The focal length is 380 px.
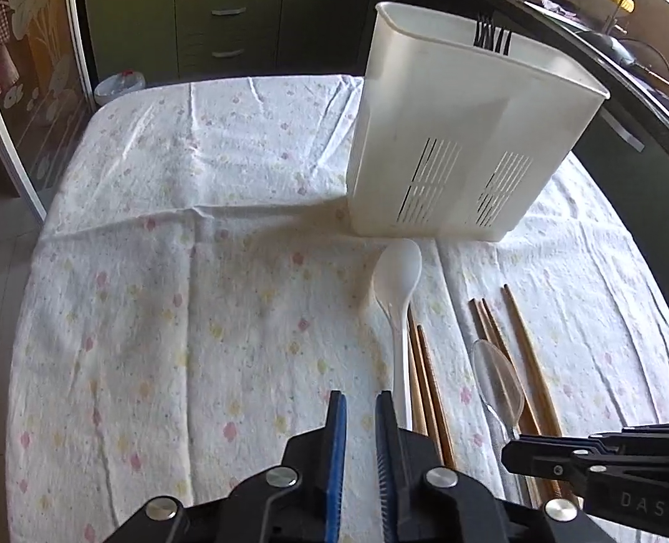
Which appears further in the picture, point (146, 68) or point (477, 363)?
point (146, 68)

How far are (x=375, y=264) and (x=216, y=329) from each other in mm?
116

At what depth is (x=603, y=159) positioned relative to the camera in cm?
59.7

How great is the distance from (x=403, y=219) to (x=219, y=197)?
14.2cm

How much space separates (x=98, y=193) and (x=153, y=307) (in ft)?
0.447

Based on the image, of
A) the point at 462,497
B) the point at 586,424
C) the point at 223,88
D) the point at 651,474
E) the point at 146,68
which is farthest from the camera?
the point at 146,68

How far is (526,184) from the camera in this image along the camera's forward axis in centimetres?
24.0

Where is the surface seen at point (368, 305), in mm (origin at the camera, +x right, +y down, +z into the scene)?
(22, 22, 251)

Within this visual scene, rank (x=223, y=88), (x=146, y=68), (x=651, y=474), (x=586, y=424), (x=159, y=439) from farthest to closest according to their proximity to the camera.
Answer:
(x=146, y=68)
(x=223, y=88)
(x=586, y=424)
(x=159, y=439)
(x=651, y=474)

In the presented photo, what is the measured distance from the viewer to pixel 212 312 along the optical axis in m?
0.233

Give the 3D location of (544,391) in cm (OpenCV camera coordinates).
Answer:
(14.3, 8.0, 22.5)

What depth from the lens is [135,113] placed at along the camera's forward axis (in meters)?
0.353

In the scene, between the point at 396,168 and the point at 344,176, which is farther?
the point at 344,176

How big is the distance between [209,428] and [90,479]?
0.268 ft

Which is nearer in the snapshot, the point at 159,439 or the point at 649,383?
the point at 159,439

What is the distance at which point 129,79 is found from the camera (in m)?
1.392

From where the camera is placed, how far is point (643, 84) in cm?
57.2

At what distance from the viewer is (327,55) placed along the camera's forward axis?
5.635 feet

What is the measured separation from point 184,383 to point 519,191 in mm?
252

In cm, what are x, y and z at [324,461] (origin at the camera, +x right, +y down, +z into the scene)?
(-0.3, 4.4, 8.2)

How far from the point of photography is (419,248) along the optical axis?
27.9 cm

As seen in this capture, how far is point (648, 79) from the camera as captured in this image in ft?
1.949

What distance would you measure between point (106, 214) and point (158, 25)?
62.74 inches
